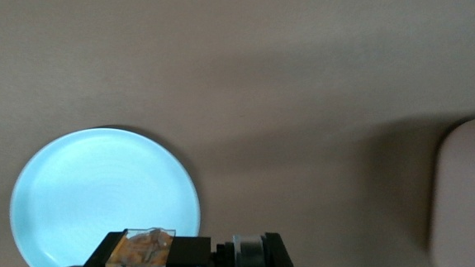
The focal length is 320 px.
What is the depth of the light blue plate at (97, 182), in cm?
31.5
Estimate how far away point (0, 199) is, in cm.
32.6
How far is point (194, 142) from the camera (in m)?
0.337
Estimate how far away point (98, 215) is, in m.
0.332
